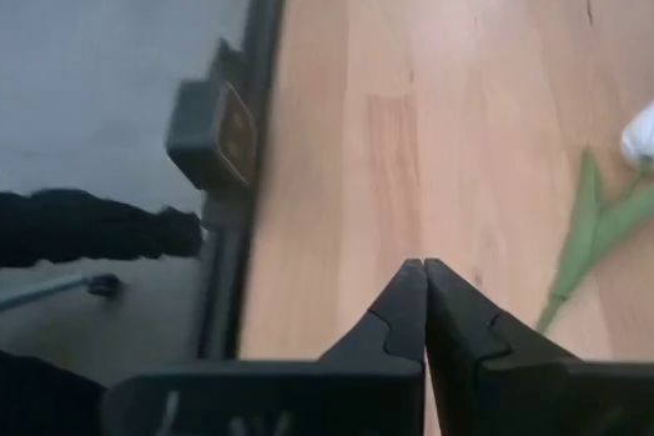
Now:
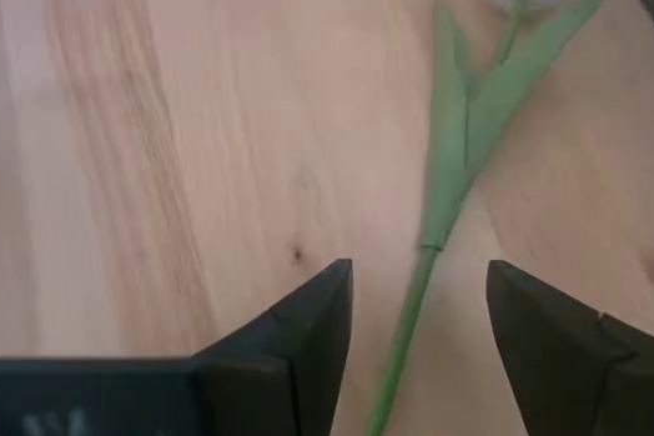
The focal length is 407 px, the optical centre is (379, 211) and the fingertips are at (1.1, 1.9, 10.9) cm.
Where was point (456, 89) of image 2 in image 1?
[591, 209]
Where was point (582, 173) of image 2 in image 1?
out of view
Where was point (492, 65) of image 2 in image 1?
[618, 199]
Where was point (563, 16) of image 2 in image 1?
out of view
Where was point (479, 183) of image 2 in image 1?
[597, 266]
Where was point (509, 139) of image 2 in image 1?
[621, 246]
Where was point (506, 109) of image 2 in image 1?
[622, 227]
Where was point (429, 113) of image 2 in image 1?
[571, 215]
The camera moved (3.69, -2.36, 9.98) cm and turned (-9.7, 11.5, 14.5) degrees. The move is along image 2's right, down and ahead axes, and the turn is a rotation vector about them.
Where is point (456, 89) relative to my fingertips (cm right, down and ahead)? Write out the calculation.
Match in image 1: (591, 209)
Lens distortion: small
Corrected for the turn = (591, 209) rotated by (9.7, -11.5, -14.5) degrees = (485, 102)
Parallax in x = 485 - 456 = 29 px
Pixels from centre = 485 - 379 = 106 px
Depth = (focal length × move right - pixels from centre × move ahead) / parallax = (407 × 3.69 - 106 × 9.98) / 29 = (1501.83 - 1057.88) / 29 = 443.95 / 29 = 15.3 cm
Right of the camera = (x - centre x) × depth / focal length = (456 - 379) × 15.3 / 407 = 2.9 cm
Down from the camera = (y - centre y) × depth / focal length = (89 - 211) × 15.3 / 407 = -4.6 cm
Offset = (right, down, depth) - fingertips = (2.9, -4.6, 15.3) - (1.1, 1.9, 10.9) = (1.8, -6.5, 4.4) cm
Would the fingertips close on that exact spot? no
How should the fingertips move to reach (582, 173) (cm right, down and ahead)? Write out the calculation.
Match in image 1: out of view, so can't triangulate
Depth ≈ 14.4 cm
Right of the camera = (x - centre x) × depth / focal length = (582 - 379) × 14.4 / 407 = 7.2 cm
Down from the camera = (y - centre y) × depth / focal length = (173 - 211) × 14.4 / 407 = -1.3 cm
Offset = (right, down, depth) - fingertips = (7.2, -1.3, 14.4) - (1.1, 1.9, 10.9) = (6.1, -3.2, 3.5) cm
Would the fingertips close on that exact spot? no
